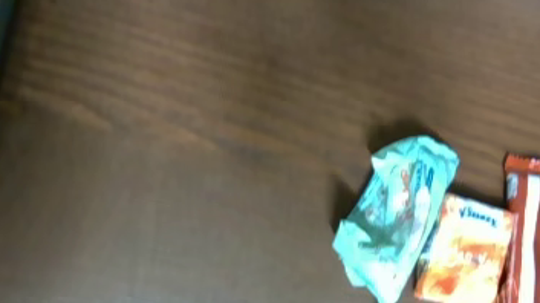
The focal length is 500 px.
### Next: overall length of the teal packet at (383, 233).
That's around 109 millimeters.

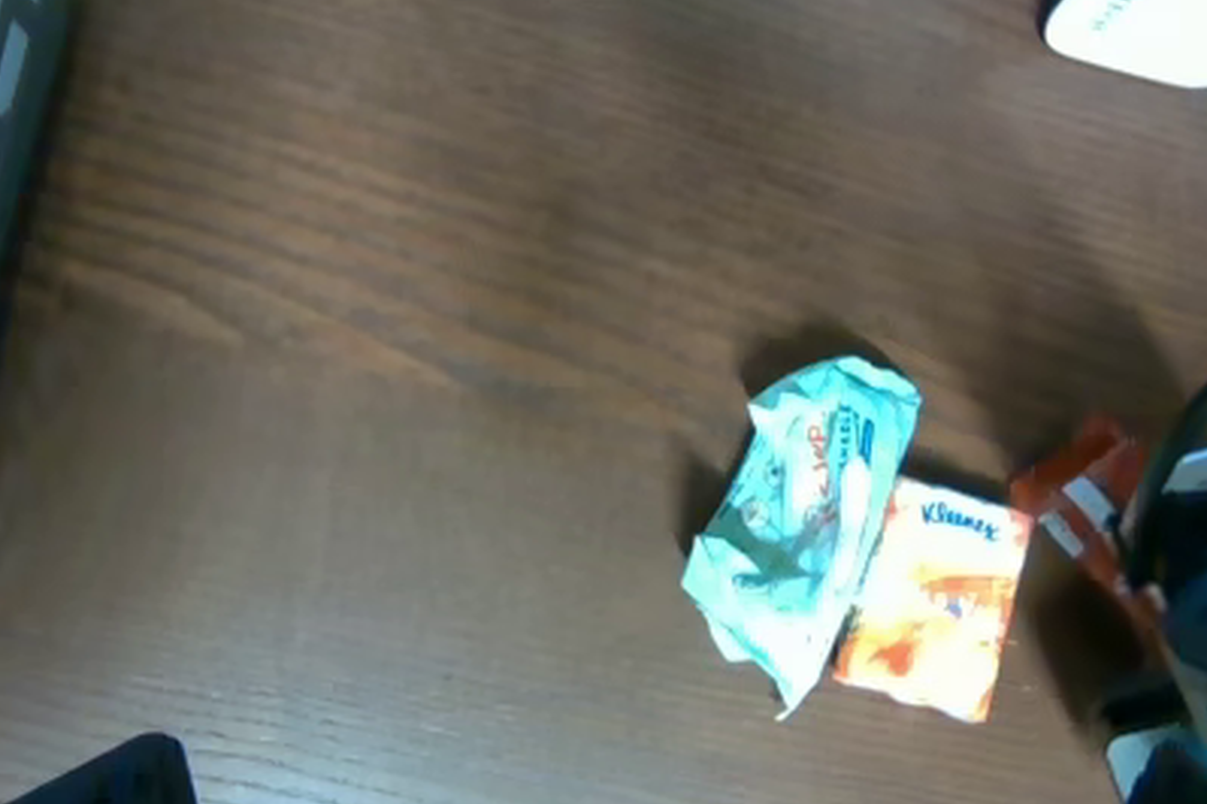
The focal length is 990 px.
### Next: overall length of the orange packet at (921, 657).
That's around 74 millimeters.

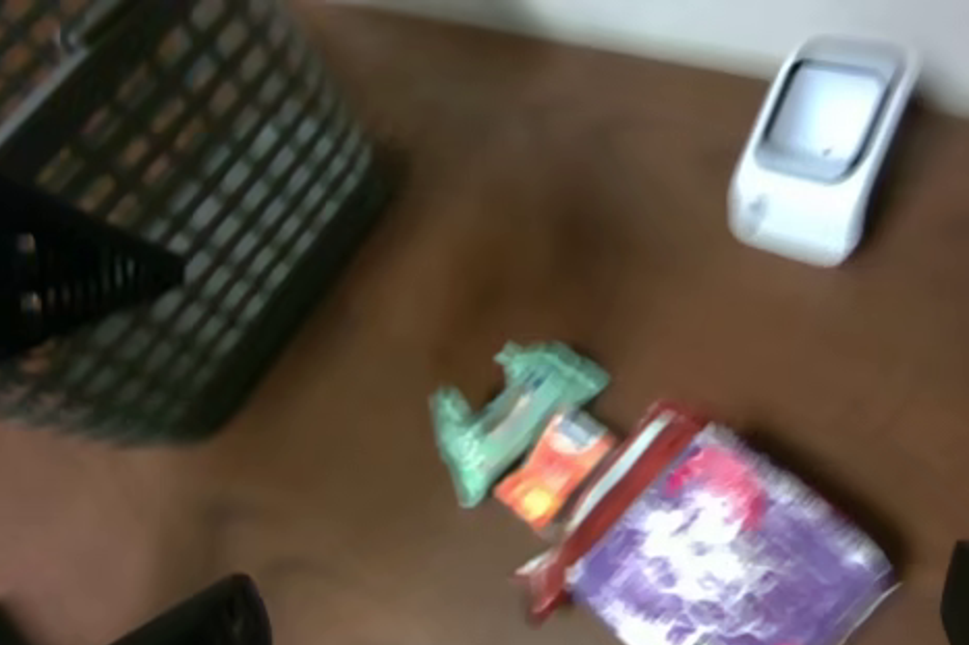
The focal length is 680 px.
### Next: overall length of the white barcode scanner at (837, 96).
That's around 149 millimeters.

